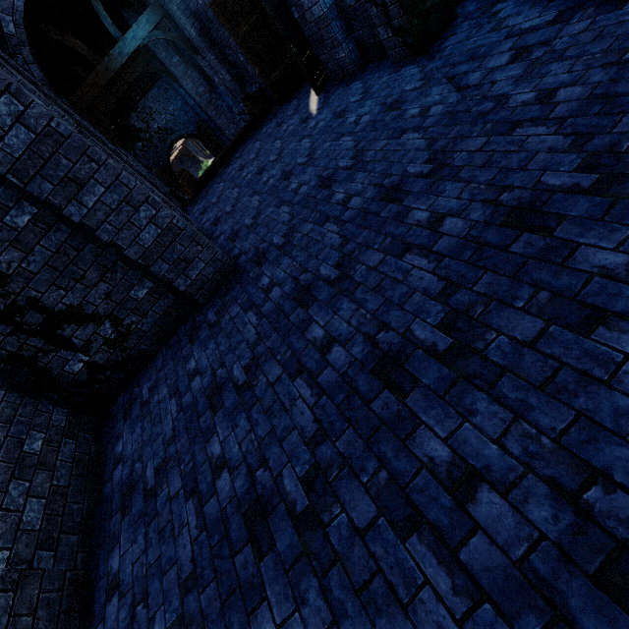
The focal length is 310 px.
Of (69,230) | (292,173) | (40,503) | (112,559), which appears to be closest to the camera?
(112,559)

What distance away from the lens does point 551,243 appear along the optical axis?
2.10m

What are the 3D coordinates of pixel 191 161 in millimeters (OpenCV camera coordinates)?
(-16386, -20303, 41781)

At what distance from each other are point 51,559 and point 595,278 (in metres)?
5.16

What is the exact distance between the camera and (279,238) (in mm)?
4652

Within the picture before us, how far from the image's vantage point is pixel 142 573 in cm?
279

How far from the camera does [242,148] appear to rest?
9.41 metres

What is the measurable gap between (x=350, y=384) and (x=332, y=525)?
37.0 inches

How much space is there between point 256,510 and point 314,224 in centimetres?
330

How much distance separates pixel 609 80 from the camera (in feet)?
8.23

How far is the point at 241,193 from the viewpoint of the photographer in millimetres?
7066

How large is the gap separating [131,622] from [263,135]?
31.6 feet

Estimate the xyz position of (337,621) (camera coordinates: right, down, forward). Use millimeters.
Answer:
(126, 1673, 1713)

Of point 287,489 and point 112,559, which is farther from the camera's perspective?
point 112,559

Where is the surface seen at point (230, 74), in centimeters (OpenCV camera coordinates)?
(-293, -837, 1095)

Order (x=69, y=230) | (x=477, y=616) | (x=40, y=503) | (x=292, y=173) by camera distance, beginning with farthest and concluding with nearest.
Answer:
1. (x=292, y=173)
2. (x=69, y=230)
3. (x=40, y=503)
4. (x=477, y=616)

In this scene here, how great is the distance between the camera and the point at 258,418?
292 cm

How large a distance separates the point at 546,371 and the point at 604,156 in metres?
1.66

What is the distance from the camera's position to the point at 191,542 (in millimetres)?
2633

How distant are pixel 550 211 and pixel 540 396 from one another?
1.36 meters

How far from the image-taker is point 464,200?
110 inches

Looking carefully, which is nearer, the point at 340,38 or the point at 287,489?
the point at 287,489

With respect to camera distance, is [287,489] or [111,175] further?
[111,175]
